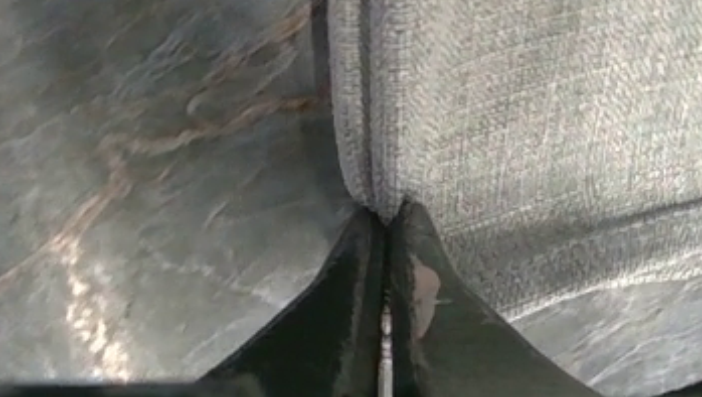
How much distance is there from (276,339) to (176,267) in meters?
0.058

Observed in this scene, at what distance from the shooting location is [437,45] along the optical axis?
0.128 metres

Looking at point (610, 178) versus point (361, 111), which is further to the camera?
point (610, 178)

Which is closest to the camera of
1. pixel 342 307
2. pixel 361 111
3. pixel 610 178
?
pixel 342 307

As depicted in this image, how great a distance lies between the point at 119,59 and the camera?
0.119 m

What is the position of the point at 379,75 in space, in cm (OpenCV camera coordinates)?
(0.4, -1.8, 12.7)

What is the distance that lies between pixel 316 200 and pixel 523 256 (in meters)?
0.045

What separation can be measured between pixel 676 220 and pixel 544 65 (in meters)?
0.053

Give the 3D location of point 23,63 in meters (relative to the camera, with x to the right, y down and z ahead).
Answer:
(-0.043, -0.018, 0.116)

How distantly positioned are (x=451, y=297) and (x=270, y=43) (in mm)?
46

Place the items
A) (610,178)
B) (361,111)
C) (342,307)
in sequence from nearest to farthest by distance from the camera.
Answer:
(342,307) → (361,111) → (610,178)

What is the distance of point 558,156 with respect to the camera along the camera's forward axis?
0.152m

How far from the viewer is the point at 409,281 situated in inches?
4.24

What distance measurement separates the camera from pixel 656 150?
0.158 meters

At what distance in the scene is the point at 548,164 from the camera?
0.153 meters

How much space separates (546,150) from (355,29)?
0.152 ft

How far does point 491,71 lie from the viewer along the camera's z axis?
0.137 metres

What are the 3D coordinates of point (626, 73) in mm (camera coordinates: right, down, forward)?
(47, -21, 144)

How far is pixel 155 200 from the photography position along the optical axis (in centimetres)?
13.6

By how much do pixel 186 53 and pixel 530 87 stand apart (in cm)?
5.6

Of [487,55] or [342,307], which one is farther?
[487,55]

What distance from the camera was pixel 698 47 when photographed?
0.145 m
